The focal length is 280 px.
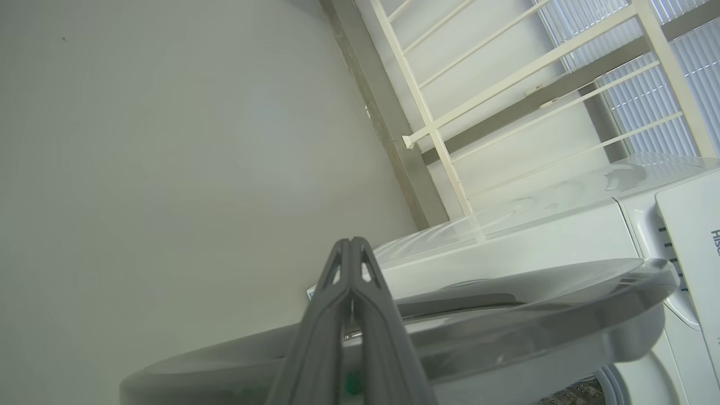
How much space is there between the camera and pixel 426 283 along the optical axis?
19.98 inches

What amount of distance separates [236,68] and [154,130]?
13.80 inches

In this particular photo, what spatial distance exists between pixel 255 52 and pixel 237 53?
2.97 inches

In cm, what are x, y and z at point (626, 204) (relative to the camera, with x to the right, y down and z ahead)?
(34.6, 1.2, 33.9)

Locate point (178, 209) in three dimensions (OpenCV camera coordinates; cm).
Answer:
(-39.2, 3.2, 58.7)

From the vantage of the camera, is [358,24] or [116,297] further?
[358,24]

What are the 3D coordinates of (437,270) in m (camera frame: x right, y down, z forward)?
(0.142, 0.137, 0.494)

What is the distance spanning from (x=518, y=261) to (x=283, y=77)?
934 millimetres

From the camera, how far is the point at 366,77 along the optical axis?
1286 millimetres

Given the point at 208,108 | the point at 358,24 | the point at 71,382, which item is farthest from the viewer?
the point at 358,24

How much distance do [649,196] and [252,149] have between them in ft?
2.678

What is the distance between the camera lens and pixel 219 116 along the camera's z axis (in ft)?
2.428

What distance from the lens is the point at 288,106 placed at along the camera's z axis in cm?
94.9

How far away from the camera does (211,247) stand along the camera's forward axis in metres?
0.610

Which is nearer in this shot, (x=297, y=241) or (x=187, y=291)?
(x=187, y=291)

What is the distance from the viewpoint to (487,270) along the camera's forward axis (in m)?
0.447

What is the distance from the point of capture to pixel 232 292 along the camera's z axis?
60.9 centimetres

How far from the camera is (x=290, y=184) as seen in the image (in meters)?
0.832

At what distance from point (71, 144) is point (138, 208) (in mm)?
160

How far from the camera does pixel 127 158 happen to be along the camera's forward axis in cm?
54.9

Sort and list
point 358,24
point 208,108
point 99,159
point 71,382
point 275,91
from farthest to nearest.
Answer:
point 358,24 → point 275,91 → point 208,108 → point 99,159 → point 71,382

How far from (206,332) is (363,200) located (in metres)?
0.653
